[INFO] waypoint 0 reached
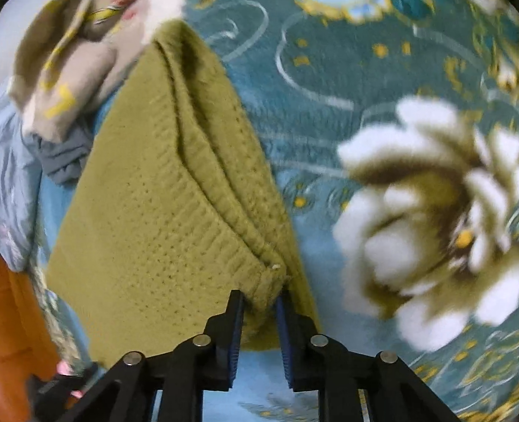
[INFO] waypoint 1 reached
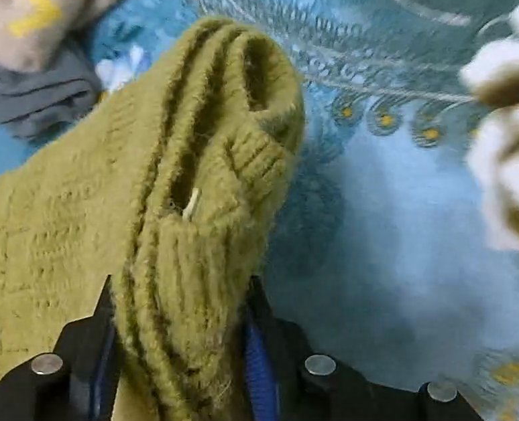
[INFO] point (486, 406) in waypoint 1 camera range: 0.213m.
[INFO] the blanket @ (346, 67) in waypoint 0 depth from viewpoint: 0.107m.
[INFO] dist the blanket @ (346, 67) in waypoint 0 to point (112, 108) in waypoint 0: 0.183m.
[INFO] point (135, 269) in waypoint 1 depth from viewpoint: 0.100m.
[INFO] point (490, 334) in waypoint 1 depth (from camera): 0.210m.
